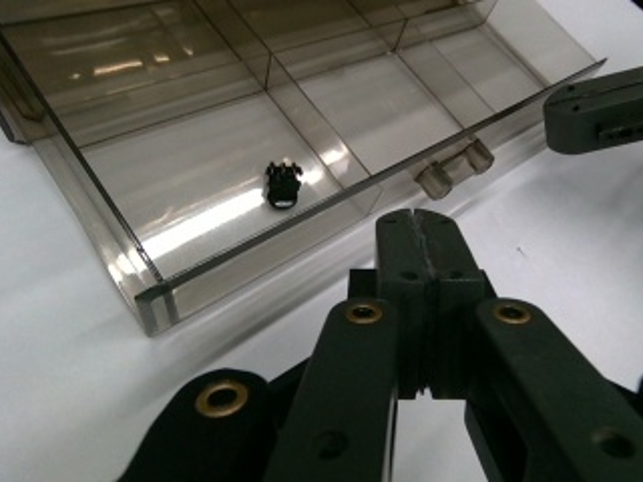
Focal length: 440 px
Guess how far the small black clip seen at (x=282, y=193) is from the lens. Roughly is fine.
That's 15 centimeters.

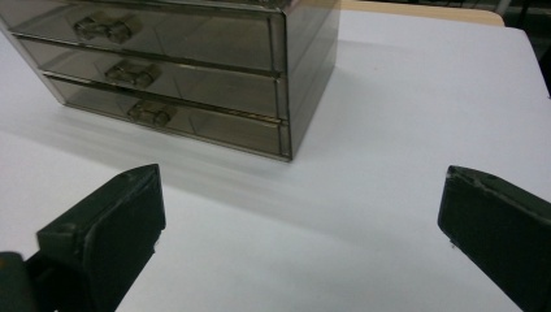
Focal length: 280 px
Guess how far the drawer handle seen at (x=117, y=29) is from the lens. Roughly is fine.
That's 16 centimeters.

